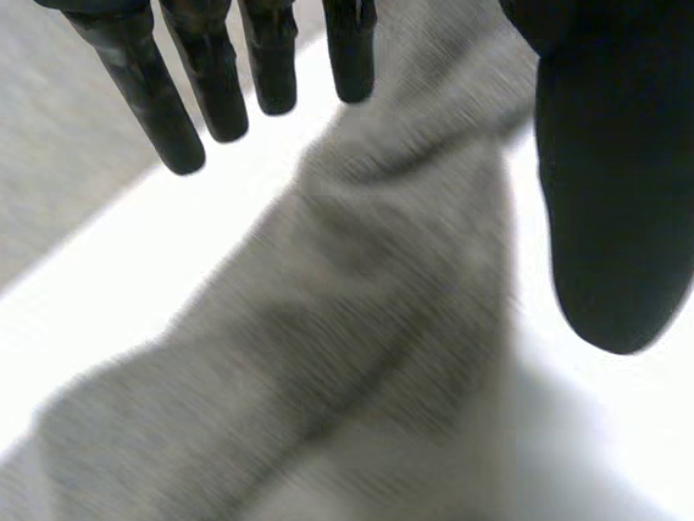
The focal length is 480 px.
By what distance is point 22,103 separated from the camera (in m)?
0.620

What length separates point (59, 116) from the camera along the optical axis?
25.36 inches

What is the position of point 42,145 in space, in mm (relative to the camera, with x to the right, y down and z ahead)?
(-405, -153, 642)

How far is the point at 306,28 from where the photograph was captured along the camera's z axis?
2.625 ft

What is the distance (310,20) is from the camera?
80.0 cm

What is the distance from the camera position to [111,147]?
0.687 m

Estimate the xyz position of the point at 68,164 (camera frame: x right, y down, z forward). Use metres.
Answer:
(-0.382, -0.133, 0.664)

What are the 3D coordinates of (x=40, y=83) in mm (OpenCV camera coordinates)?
(-396, -229, 625)

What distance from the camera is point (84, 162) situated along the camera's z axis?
0.674m

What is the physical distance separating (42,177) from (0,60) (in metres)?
0.147

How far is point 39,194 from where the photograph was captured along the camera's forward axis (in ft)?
2.144

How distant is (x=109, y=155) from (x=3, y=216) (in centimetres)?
15.5

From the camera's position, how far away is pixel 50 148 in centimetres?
64.8

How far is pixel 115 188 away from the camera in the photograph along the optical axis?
702 millimetres
